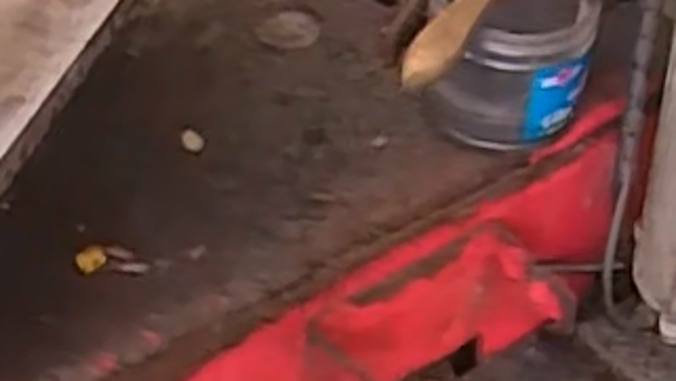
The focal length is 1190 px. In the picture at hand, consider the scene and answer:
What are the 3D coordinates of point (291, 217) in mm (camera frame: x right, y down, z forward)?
(-27, 16, 709)

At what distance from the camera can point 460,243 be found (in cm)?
76.5

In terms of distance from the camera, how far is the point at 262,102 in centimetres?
80.4

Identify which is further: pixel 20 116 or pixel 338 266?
pixel 338 266

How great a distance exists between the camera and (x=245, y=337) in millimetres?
688

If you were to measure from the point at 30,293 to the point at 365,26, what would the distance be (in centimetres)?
30.1

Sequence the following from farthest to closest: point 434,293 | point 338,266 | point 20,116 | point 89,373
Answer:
point 434,293, point 338,266, point 89,373, point 20,116

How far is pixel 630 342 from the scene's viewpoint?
2.491 feet

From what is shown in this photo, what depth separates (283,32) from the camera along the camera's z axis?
85.8cm

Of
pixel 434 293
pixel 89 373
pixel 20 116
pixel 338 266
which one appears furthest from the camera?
pixel 434 293

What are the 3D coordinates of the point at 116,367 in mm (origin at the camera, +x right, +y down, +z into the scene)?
(-117, 93, 648)

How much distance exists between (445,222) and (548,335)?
17.8cm

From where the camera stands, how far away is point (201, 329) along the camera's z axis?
673 mm

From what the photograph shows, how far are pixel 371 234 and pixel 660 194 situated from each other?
174mm

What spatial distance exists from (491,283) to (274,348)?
7.03 inches

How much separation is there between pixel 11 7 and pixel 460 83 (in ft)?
0.890

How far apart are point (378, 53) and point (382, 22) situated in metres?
0.033

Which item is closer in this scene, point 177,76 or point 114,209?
point 114,209

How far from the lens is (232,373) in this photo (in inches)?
27.74

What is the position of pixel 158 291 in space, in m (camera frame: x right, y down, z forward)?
(-0.099, 0.056, 0.678)

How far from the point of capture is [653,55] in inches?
25.69

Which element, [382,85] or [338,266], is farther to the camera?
[382,85]

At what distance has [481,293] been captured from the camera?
826 mm
